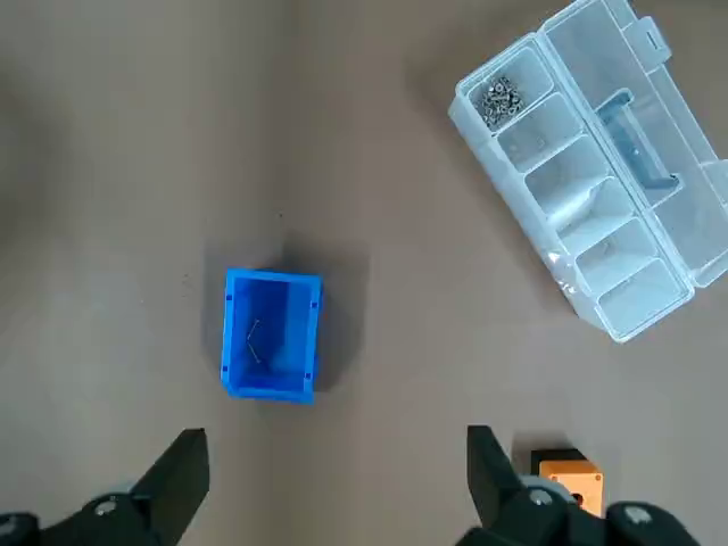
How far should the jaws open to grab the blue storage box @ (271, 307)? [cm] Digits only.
11.0
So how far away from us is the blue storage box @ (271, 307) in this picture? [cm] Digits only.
60.5
